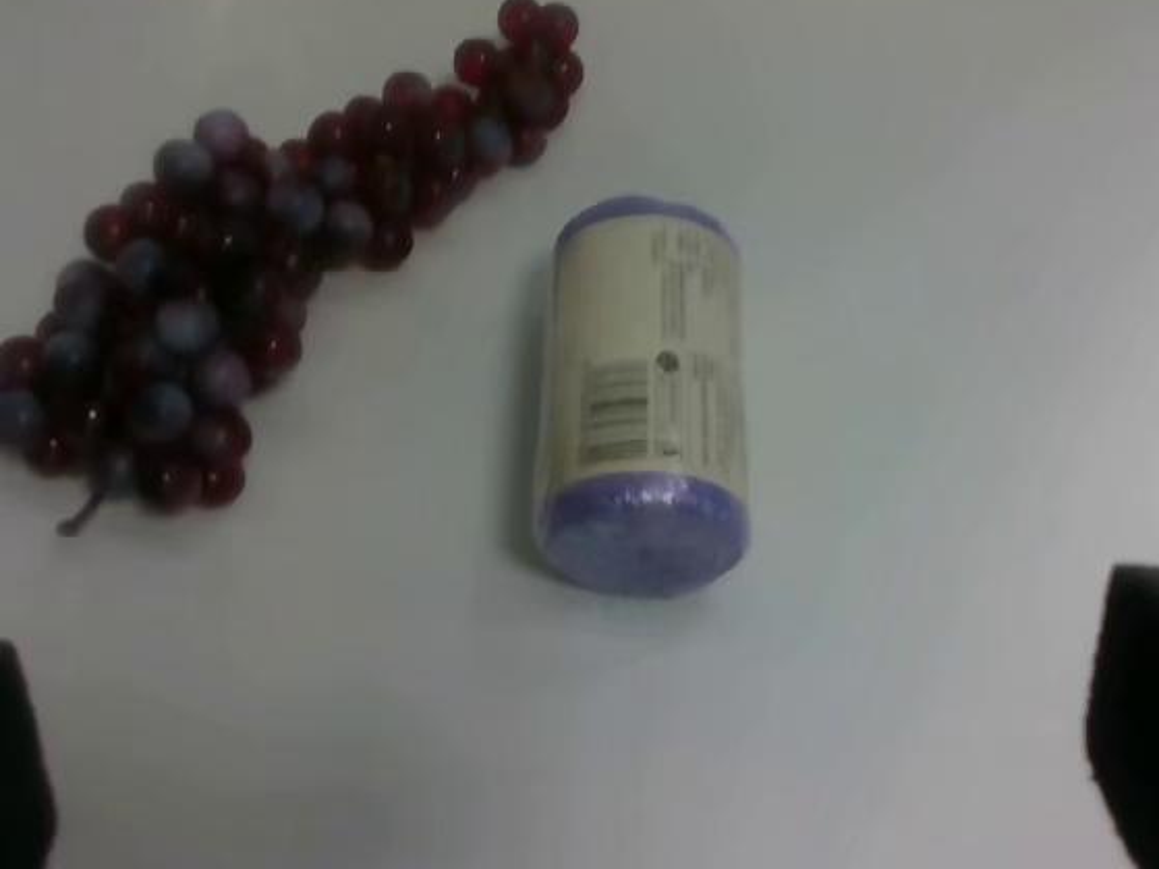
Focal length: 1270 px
Question: Longest visible extent of the cylinder?
A) 27.1 centimetres
B) 5.7 centimetres
C) 12.4 centimetres
Answer: C

Question: Is the breadth of the cylinder smaller than 3.6 centimetres?
A) No
B) Yes
Answer: A

Question: What's the camera depth reading for the grapes?
A) 39.8 centimetres
B) 81.2 centimetres
Answer: A

Question: How far do you reckon the cylinder near (639, 395) is from the grapes near (249, 287)?
A) 6.5 centimetres
B) 13.3 centimetres
Answer: B

